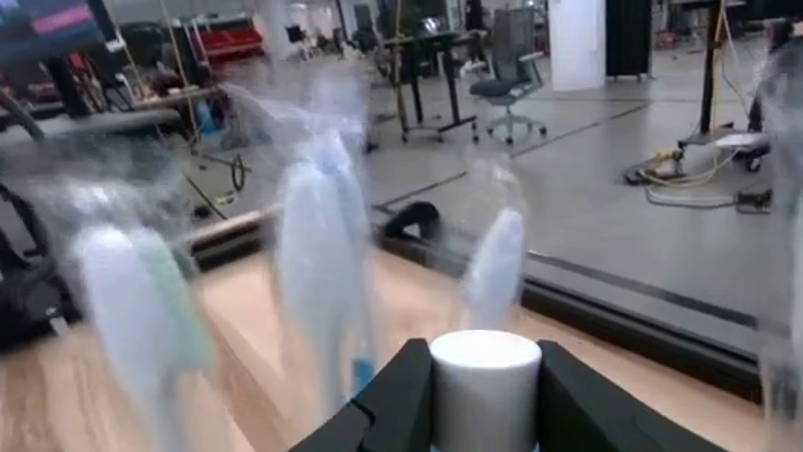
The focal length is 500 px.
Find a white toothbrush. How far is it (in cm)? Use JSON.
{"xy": [490, 284], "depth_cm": 13.9}
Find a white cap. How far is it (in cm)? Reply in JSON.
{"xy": [487, 359], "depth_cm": 9.3}
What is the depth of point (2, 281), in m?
0.481
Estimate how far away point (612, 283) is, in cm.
214.4
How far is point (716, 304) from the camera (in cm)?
188.6
